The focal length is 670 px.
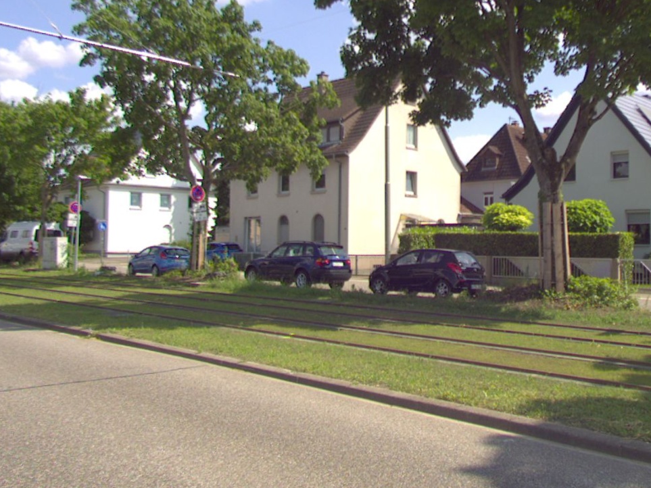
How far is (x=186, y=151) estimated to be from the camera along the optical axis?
27878mm

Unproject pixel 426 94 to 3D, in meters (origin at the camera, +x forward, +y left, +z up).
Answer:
(20.85, -3.19, 4.56)

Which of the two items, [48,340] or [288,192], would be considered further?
[288,192]

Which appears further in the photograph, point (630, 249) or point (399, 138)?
point (399, 138)

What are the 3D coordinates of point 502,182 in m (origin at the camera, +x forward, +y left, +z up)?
(49.36, -13.36, 4.49)

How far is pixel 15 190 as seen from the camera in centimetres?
4660

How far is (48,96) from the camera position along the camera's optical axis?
41572mm

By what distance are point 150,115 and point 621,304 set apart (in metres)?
20.6

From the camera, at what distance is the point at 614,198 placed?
93.6ft

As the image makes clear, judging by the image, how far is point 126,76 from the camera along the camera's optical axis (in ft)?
90.8

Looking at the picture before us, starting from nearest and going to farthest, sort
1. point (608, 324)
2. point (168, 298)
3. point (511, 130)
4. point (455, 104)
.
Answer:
point (608, 324) < point (455, 104) < point (168, 298) < point (511, 130)

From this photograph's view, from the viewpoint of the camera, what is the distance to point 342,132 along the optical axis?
40.2m

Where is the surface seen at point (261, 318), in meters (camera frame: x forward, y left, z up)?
(14.65, 1.29, -1.52)

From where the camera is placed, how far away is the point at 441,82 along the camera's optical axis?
741 inches

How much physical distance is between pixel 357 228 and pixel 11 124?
1980 cm

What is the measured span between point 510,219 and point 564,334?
16.9 metres

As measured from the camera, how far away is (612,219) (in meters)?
25.7

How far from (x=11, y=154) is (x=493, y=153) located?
105 feet

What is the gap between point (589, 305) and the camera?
529 inches

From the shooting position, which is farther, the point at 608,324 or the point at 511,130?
the point at 511,130

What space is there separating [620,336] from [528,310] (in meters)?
3.48

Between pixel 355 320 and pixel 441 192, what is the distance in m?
30.9

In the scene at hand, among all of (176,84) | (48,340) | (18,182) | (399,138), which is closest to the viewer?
(48,340)
